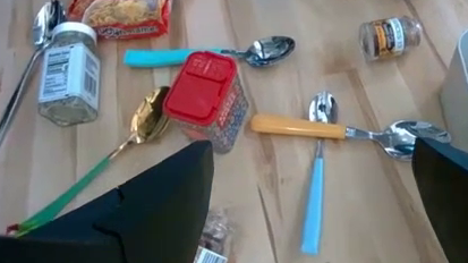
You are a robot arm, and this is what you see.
If the robot shifts sideways to the camera's right, does it go toward or away from the small spice jar seen at <68, 102>?
away from

Seen from the camera, does reaching the red-lidded jar seen at <204, 104> from its left put the hand between the small spice jar seen at <68, 102> and the red-lidded jar seen at <204, 104>?
yes

Swiping the red-lidded jar seen at <204, 104> away from the gripper: right or left, from the camera's view?
left

